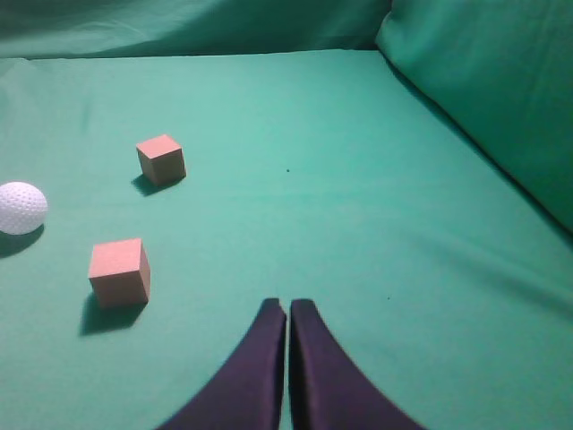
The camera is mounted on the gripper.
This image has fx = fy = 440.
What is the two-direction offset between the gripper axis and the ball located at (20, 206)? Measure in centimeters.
18.7 to the left, then 6.4 down

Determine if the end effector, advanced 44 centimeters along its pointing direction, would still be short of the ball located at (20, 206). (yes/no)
No.

